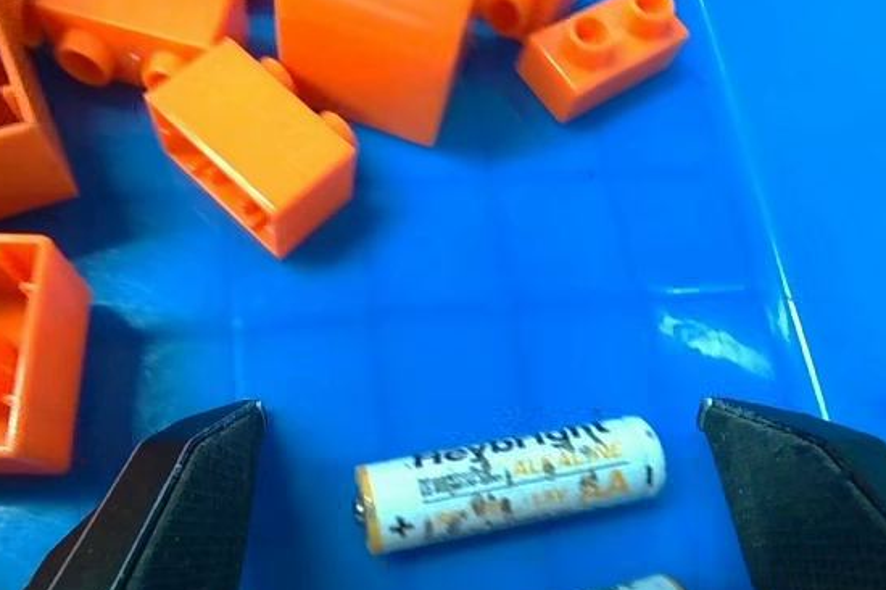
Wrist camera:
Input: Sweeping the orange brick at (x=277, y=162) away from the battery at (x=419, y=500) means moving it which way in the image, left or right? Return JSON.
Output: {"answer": "left"}
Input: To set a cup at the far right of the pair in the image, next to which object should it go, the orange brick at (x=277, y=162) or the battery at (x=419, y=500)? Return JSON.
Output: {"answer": "the battery"}
